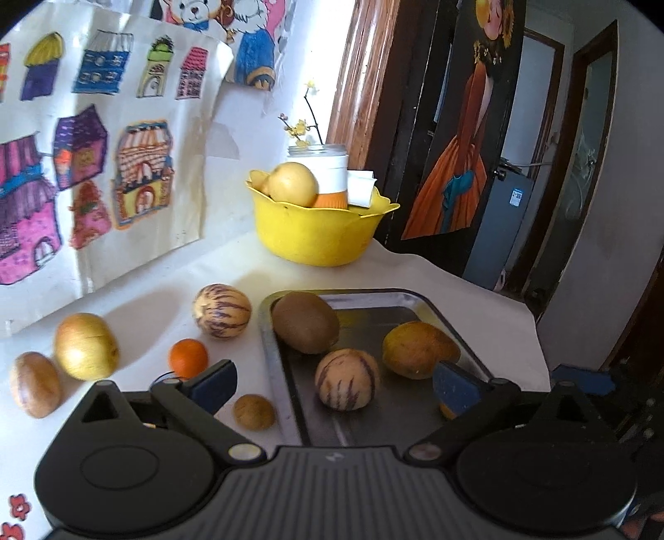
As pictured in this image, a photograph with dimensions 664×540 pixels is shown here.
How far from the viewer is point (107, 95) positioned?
0.168 m

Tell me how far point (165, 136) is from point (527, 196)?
74.77 inches

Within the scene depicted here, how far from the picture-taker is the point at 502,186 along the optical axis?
1474mm

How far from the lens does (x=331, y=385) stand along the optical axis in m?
0.213

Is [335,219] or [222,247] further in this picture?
[222,247]

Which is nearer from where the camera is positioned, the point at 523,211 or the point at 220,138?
the point at 220,138

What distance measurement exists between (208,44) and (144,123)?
0.378ft

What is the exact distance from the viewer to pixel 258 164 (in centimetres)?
43.7

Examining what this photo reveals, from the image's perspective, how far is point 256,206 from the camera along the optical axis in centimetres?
38.5

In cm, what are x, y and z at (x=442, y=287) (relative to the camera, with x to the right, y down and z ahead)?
(16.3, -0.1, 44.7)

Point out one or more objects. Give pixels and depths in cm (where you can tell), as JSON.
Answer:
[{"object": "small orange fruit", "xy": [446, 411]}, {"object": "yellow bowl", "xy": [316, 237], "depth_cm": 36.7}]

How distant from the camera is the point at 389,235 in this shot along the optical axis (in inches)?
31.10

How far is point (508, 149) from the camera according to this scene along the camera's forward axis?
1.776 m

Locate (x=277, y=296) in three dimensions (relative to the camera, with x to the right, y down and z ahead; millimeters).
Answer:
(-61, 9, 326)

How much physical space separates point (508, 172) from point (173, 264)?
1.728 m

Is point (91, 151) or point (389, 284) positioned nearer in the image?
point (91, 151)

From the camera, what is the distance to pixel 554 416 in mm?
62

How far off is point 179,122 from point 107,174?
0.101m
